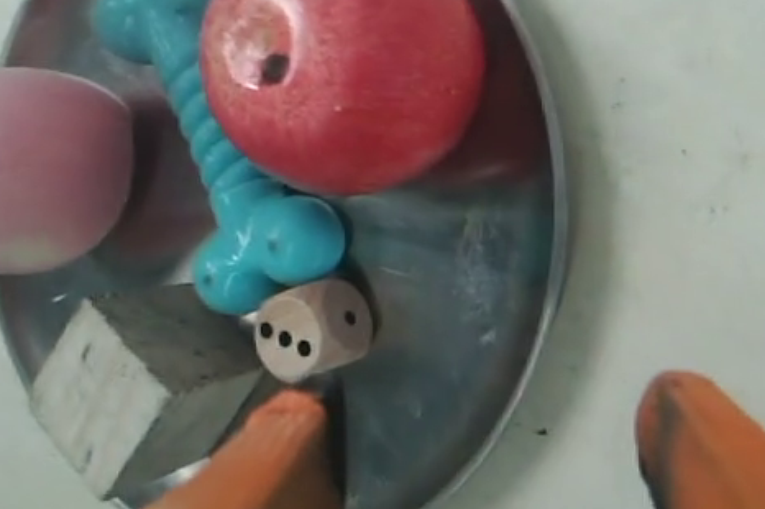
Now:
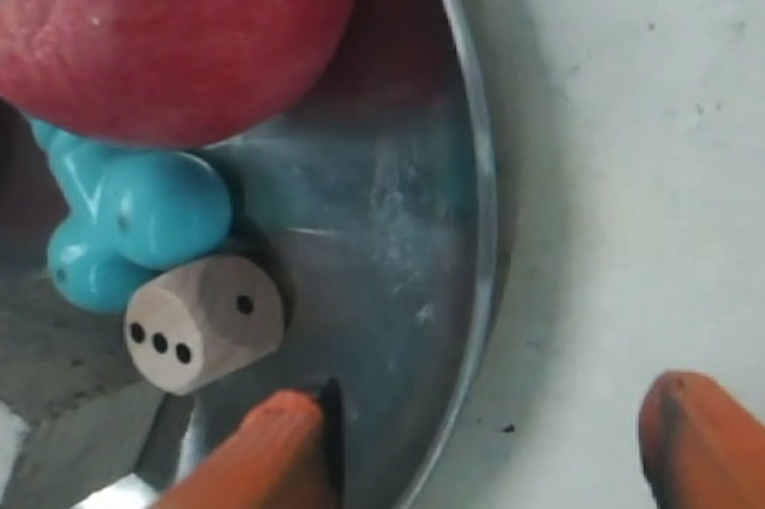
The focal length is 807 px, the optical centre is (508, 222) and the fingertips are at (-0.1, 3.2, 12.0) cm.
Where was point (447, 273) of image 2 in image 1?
[511, 307]
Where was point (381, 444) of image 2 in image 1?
[440, 438]
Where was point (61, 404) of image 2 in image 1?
[191, 382]
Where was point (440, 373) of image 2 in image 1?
[497, 383]
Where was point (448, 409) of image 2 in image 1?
[507, 406]
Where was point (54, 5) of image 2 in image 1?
[313, 94]
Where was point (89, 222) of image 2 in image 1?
[237, 243]
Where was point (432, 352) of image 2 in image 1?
[491, 366]
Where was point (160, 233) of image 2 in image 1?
[295, 257]
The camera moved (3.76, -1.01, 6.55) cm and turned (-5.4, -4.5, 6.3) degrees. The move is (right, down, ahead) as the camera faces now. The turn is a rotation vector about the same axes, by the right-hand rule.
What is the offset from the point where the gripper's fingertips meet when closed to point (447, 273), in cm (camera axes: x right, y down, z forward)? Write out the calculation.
In image 1: (511, 307)
Lens distortion: small
With the camera's turn undone = (511, 307) rotated by (5.4, 4.5, -6.3) degrees = (579, 227)
Disparity in x = 579 - 447 = 132 px
Pixels from centre = 579 - 508 = 71 px
Depth = (focal length * move right - pixels from centre * move ahead) / disparity = (807 * 3.76 - 71 * 6.55) / 132 = (3034.32 - 465.05) / 132 = 2569.27 / 132 = 19.5 cm
Right of the camera = (x - centre x) * depth / focal length = (447 - 508) * 19.5 / 807 = -1.5 cm
Down from the camera = (y - centre y) * depth / focal length = (273 - 222) * 19.5 / 807 = 1.2 cm
Offset = (right, down, depth) - fingertips = (-1.5, 1.2, 19.5) - (-0.1, 3.2, 12.0) = (-1.4, -2.0, 7.5) cm
Between the fingers? no
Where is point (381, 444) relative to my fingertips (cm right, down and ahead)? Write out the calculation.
In image 1: (440, 438)
Lens distortion: small
With the camera's turn undone = (440, 438) rotated by (5.4, 4.5, -6.3) degrees = (524, 360)
Disparity in x = 524 - 381 = 143 px
Pixels from centre = 524 - 508 = 16 px
Depth = (focal length * move right - pixels from centre * move ahead) / disparity = (807 * 3.76 - 16 * 6.55) / 143 = (3034.32 - 104.8) / 143 = 2929.52 / 143 = 20.5 cm
Right of the camera = (x - centre x) * depth / focal length = (381 - 508) * 20.5 / 807 = -3.2 cm
Down from the camera = (y - centre y) * depth / focal length = (444 - 222) * 20.5 / 807 = 5.6 cm
Offset = (right, down, depth) - fingertips = (-3.2, 5.6, 20.5) - (-0.1, 3.2, 12.0) = (-3.1, 2.4, 8.5) cm
Between the fingers? no
